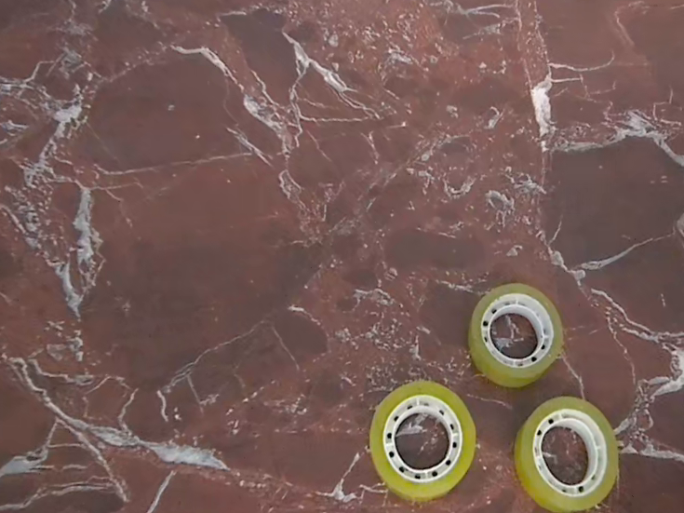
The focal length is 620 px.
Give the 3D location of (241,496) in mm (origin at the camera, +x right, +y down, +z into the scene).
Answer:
(-42, 102, 294)

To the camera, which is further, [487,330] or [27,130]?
[27,130]

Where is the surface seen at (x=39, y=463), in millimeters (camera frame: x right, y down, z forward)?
(-131, 87, 307)

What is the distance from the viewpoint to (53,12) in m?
0.414

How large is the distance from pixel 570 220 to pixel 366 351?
0.439ft

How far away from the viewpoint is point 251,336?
323mm

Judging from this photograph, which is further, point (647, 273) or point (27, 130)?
point (27, 130)

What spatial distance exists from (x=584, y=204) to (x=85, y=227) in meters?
0.270

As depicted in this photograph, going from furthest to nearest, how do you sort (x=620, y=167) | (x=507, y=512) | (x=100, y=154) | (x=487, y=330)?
(x=100, y=154) → (x=620, y=167) → (x=487, y=330) → (x=507, y=512)

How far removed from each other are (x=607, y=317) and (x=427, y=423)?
109 millimetres

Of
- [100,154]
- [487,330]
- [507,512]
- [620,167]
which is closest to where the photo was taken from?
[507,512]

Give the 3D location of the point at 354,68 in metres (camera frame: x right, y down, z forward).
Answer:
(0.011, -0.107, 0.386)

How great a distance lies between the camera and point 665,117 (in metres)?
0.360

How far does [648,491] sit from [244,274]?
225 millimetres

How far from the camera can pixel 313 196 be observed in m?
0.353

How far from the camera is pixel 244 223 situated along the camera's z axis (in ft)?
1.144

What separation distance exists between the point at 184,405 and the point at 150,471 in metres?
0.030

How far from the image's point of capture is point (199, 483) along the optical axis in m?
0.298

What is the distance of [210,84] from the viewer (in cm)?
38.6

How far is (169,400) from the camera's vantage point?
1.029ft

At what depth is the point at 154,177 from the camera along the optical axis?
0.364 meters

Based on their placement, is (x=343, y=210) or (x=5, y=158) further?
(x=5, y=158)

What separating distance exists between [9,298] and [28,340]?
0.078 ft
